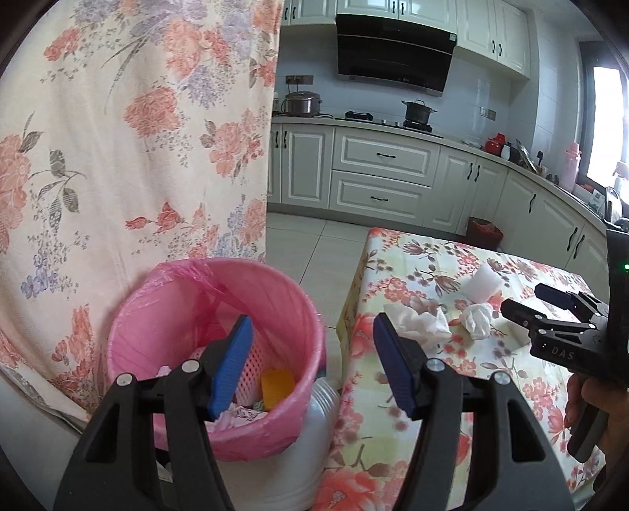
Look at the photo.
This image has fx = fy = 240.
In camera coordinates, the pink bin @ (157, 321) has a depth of 27.3 centimeters.
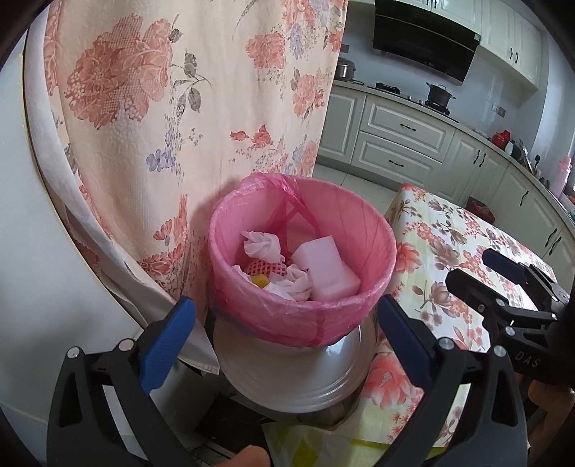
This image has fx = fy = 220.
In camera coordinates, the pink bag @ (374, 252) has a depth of 30.7 centimeters.
